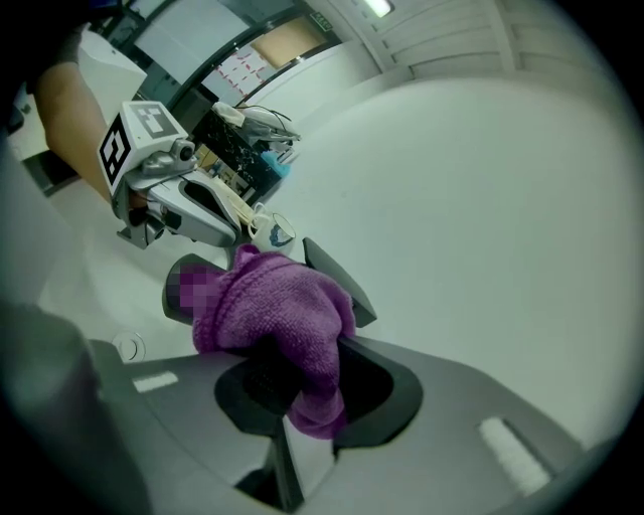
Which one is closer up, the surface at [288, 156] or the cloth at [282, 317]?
The cloth at [282, 317].

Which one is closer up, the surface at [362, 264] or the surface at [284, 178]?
The surface at [362, 264].

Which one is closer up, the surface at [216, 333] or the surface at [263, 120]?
The surface at [216, 333].

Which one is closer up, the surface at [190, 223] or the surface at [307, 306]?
The surface at [307, 306].

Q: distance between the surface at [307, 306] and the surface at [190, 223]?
~0.137 m

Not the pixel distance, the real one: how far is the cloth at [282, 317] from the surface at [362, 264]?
Close to 0.165 m.

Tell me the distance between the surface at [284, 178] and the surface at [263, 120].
It comes to 0.467 m.

